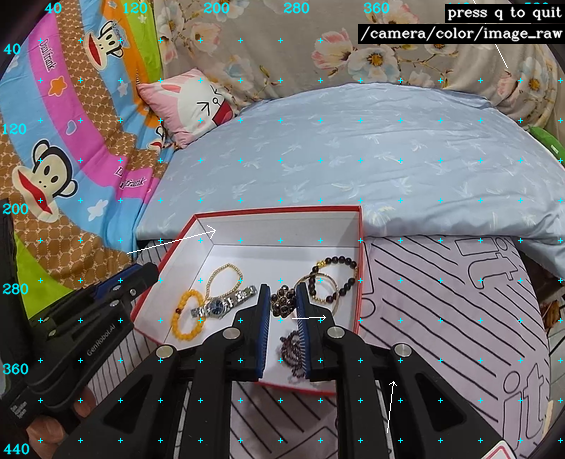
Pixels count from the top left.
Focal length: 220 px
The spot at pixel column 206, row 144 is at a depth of 66 cm.
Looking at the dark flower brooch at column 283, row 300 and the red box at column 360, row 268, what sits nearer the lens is the dark flower brooch.
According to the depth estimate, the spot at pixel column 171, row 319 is 25 cm from the camera.
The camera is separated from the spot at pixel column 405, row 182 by 28 cm.
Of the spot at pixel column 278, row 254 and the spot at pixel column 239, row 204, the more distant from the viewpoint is the spot at pixel column 239, row 204.
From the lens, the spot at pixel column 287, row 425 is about 14 cm away.
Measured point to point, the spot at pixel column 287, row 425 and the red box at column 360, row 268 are 16 cm apart.
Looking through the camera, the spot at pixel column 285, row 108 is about 74 cm away.
